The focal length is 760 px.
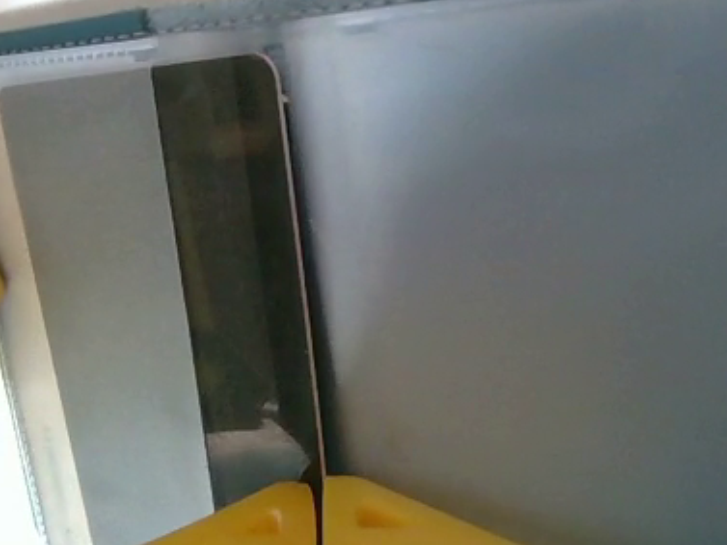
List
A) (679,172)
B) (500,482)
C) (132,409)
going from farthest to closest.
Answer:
(132,409) > (500,482) > (679,172)

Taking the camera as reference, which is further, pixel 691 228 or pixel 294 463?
pixel 294 463

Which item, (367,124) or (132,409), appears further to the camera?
(132,409)

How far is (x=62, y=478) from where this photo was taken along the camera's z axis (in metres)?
0.144

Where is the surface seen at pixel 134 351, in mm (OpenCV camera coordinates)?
(-36, 12, 118)

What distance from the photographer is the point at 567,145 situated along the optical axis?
72 mm

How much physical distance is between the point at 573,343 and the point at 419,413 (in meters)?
0.022

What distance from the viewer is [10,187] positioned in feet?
0.412

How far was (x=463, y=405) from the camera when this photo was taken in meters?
0.088

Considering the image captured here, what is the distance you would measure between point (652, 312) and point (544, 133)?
0.77 inches

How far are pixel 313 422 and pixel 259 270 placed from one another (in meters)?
0.021

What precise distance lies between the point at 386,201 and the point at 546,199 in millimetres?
18

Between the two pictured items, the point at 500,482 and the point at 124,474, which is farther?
the point at 124,474

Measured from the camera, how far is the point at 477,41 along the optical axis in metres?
0.074

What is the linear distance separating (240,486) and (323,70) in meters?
0.063

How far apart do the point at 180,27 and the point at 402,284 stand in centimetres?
4.4

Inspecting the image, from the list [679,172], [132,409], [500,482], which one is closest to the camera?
[679,172]

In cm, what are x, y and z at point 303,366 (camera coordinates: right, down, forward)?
(-0.8, 1.2, 9.9)

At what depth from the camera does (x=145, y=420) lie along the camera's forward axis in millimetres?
122

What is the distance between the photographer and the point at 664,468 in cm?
7.7

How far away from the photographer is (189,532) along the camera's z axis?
7.6cm

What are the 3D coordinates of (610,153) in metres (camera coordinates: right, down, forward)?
(0.022, -0.011, 0.070)

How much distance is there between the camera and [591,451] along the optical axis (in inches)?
3.18
